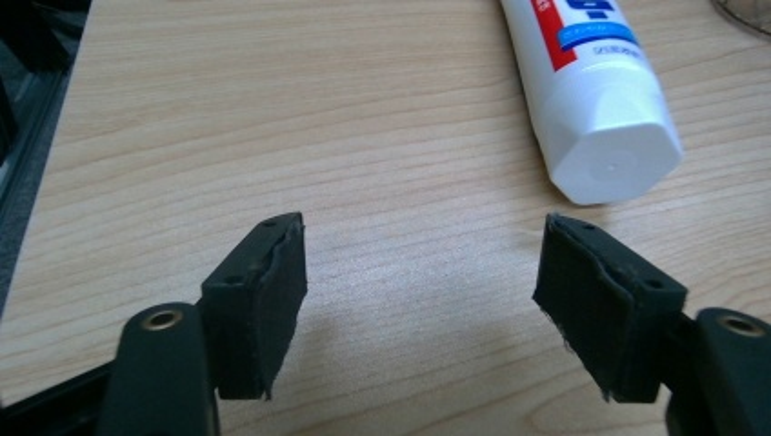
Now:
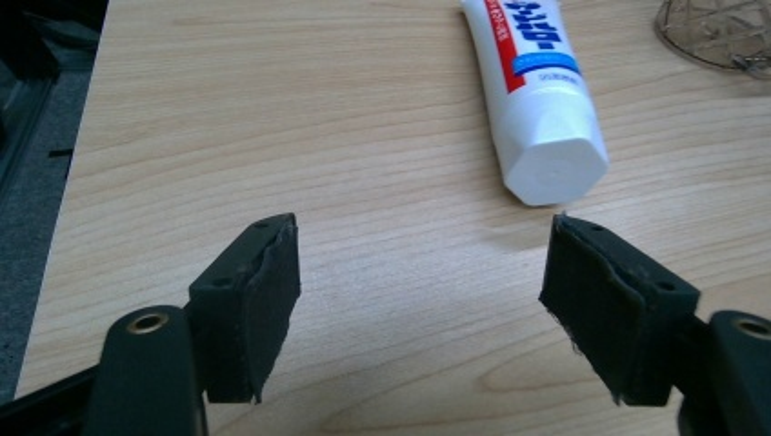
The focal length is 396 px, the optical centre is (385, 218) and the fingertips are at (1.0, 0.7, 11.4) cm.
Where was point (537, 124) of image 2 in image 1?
[594, 106]
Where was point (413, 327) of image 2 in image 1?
[443, 352]
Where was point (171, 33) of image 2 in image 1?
[166, 10]
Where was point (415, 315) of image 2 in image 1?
[443, 335]
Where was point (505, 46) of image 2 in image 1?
[547, 17]
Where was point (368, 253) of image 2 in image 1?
[388, 261]
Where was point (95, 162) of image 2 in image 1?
[76, 154]
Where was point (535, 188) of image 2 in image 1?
[587, 183]
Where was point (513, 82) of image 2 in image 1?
[561, 58]
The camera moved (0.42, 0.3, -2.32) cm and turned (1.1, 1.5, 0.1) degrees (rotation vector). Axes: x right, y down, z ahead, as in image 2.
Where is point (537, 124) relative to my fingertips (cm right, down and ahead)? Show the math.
In image 1: (594, 106)
Lens distortion: small
With the camera's turn undone = (594, 106) rotated by (-1.1, -1.5, -0.1) degrees = (580, 115)
Parallax in x = 580 - 537 = 43 px
Pixels from centre = 580 - 385 = 195 px
Depth = (focal length · move right - pixels from centre · move ahead) / parallax = (396 · 0.42 - 195 · (-2.32)) / 43 = (166.32 - (-452.4)) / 43 = 618.72 / 43 = 14.4 cm
Right of the camera = (x - centre x) · depth / focal length = (537 - 385) · 14.4 / 396 = 5.5 cm
Down from the camera = (y - centre y) · depth / focal length = (124 - 218) · 14.4 / 396 = -3.4 cm
Offset = (right, down, depth) - fingertips = (5.5, -3.4, 14.4) - (1.0, 0.7, 11.4) = (4.5, -4.1, 3.0) cm
Between the fingers? no
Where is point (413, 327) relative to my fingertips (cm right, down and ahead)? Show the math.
In image 1: (443, 352)
Lens distortion: small
With the camera's turn undone = (443, 352) rotated by (-1.1, -1.5, -0.1) degrees = (433, 360)
Parallax in y = 360 - 327 = 33 px
Pixels from centre = 360 - 218 = 142 px
Depth = (focal length · move down - pixels from centre · move ahead) / parallax = (396 · 0.3 - 142 · (-2.32)) / 33 = (118.8 - (-329.44)) / 33 = 448.24 / 33 = 13.6 cm
Right of the camera = (x - centre x) · depth / focal length = (413 - 385) · 13.6 / 396 = 1.0 cm
Down from the camera = (y - centre y) · depth / focal length = (327 - 218) · 13.6 / 396 = 3.7 cm
Offset = (right, down, depth) - fingertips = (1.0, 3.7, 13.6) - (1.0, 0.7, 11.4) = (0.0, 3.0, 2.2) cm
Between the fingers? no
